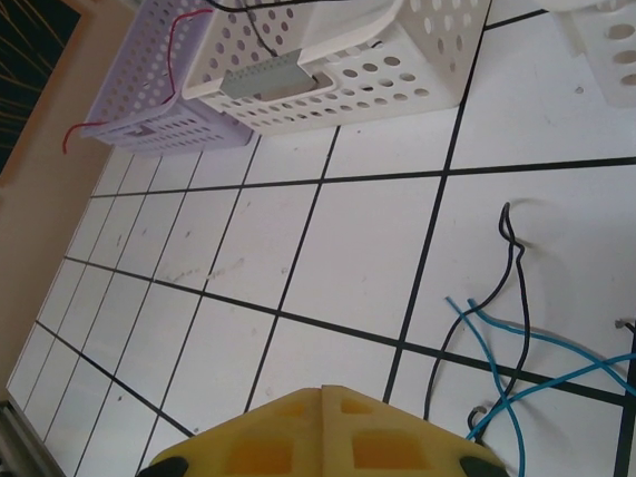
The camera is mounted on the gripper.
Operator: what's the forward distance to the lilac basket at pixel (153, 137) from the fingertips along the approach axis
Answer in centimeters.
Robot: Approx. 39.9 cm
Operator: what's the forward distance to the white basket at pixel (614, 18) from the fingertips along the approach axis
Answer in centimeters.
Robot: Approx. 10.0 cm
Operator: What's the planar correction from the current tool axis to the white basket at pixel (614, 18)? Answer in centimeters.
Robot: 10.0 cm to the right; 7.6 cm up
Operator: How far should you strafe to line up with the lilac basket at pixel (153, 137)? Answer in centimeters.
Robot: 17.2 cm to the left
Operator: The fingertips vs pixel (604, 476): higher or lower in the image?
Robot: Higher
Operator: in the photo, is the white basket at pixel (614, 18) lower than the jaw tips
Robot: No
